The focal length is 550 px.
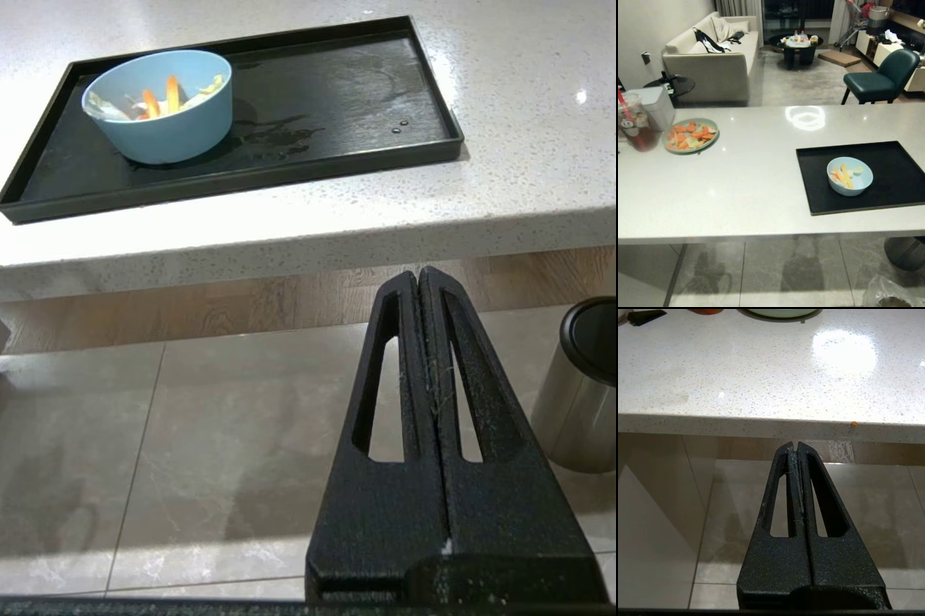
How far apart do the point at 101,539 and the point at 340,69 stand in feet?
3.450

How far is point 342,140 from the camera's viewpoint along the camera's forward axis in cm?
47.0

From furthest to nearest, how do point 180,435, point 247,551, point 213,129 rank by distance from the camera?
point 180,435, point 247,551, point 213,129

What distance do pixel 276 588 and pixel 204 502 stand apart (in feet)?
0.801

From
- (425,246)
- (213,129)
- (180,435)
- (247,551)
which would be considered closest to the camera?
(425,246)

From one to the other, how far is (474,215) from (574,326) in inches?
26.69

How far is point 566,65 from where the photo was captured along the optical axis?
51.4 centimetres

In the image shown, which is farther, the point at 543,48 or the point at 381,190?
the point at 543,48

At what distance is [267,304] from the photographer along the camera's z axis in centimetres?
155.8

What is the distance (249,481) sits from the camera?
120.9 centimetres

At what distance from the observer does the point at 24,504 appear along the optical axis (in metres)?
1.269

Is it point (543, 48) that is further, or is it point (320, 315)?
point (320, 315)

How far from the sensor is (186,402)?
4.525ft

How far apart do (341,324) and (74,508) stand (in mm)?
733

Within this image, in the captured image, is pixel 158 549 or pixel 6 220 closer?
pixel 6 220

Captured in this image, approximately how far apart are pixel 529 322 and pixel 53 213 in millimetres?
1192

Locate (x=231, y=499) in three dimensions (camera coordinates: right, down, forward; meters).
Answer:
(-0.157, 0.403, 1.190)

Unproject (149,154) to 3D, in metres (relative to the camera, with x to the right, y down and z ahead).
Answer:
(-0.125, -0.124, 0.463)

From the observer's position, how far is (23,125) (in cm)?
56.9

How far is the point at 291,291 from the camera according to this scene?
1.579 metres

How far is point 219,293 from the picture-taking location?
1.617m

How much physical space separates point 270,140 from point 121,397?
1088 mm

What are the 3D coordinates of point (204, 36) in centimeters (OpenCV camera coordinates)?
(-11.7, -31.5, 65.7)
